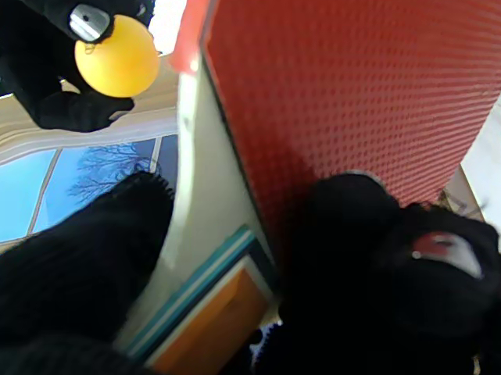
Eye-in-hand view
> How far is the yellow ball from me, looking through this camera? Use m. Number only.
0.215
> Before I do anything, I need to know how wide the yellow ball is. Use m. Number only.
0.041
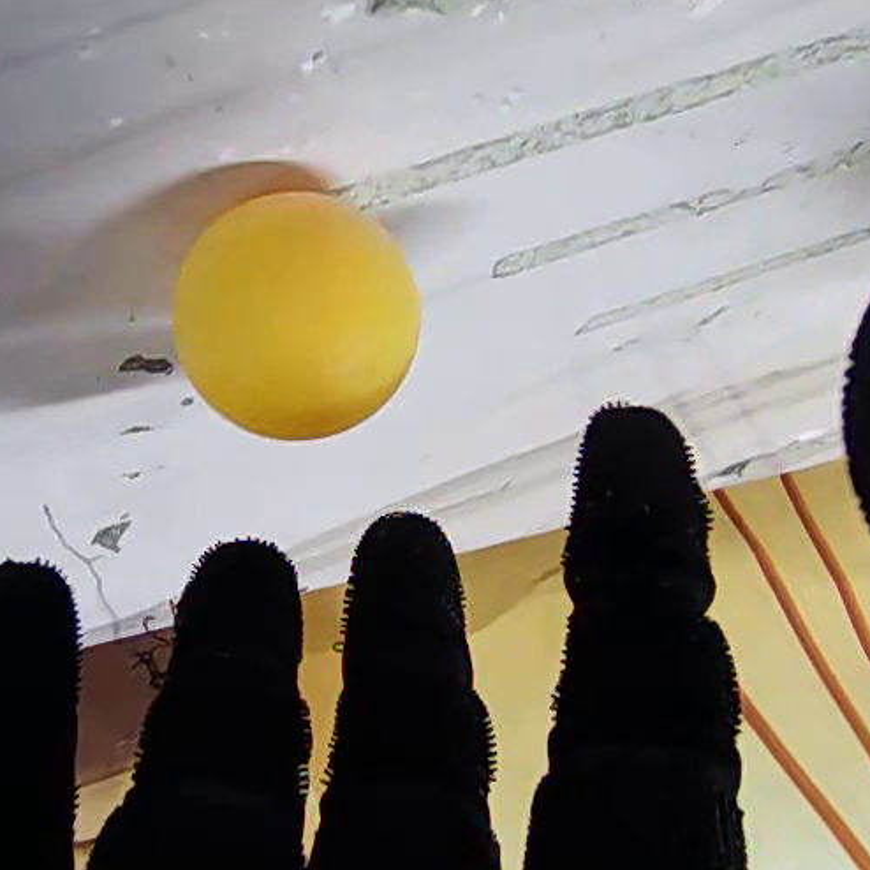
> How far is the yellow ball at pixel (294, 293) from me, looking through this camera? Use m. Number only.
0.144
